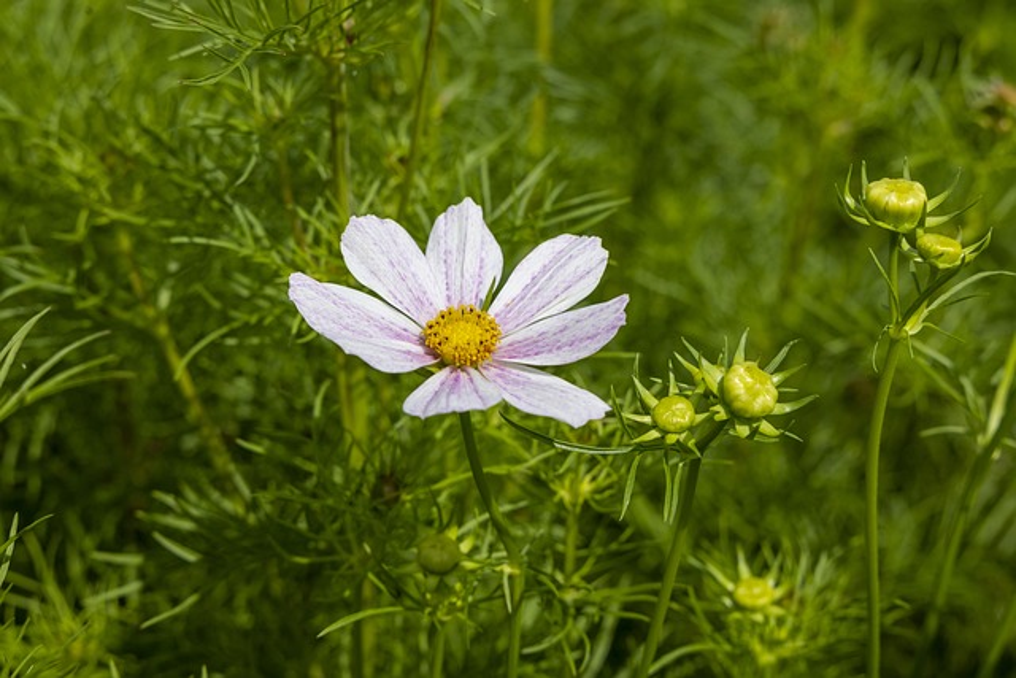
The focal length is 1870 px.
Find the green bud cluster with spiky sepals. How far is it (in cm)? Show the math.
Pixel: (715, 399)
Opposite edges: (624, 418), (815, 396)
Apparent size = √((815 - 624)² + (418 - 396)²) = 192 px
Physical size ≈ 3.7 cm
Distance = focal length × physical size / apparent size = 1870 × 3.7 / 192 = 36.0 cm
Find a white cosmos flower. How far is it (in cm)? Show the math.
Pixel: (457, 316)
Opposite edges: (289, 278), (610, 339)
Apparent size = √((610 - 289)² + (339 - 278)²) = 327 px
Physical size ≈ 6.9 cm
Distance = focal length × physical size / apparent size = 1870 × 6.9 / 327 = 39.5 cm
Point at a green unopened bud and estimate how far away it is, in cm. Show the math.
Pixel: (896, 204)
Opposite edges: (865, 192), (923, 211)
Apparent size = √((923 - 865)² + (211 - 192)²) = 61 px
Physical size ≈ 1.2 cm
Distance = focal length × physical size / apparent size = 1870 × 1.2 / 61 = 36.8 cm
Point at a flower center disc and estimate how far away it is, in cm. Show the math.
Pixel: (462, 335)
Opposite edges: (424, 334), (500, 337)
Apparent size = √((500 - 424)² + (337 - 334)²) = 76 px
Physical size ≈ 1.6 cm
Distance = focal length × physical size / apparent size = 1870 × 1.6 / 76 = 39.4 cm
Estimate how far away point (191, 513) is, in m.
0.501
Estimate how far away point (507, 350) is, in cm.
39.5
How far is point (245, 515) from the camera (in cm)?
50.0
